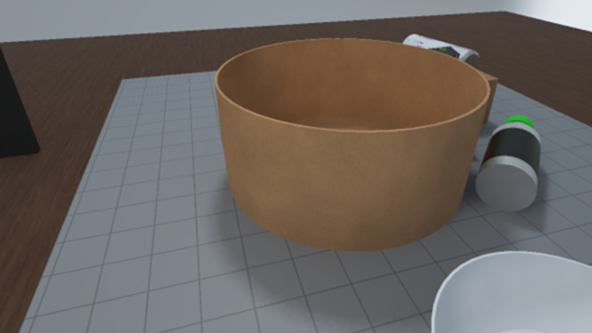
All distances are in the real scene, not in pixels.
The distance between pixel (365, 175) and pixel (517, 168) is 14.5 cm.
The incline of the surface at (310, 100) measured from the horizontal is 89°.
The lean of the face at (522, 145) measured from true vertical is 77°.
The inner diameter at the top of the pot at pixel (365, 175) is 23.5 cm.
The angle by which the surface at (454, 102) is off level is 89°.
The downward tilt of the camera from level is 33°.
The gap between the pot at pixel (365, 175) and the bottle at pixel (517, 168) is 0.7 cm.
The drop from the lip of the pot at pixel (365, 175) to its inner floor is 10.3 cm.
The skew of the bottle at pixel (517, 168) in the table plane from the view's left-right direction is 57°.
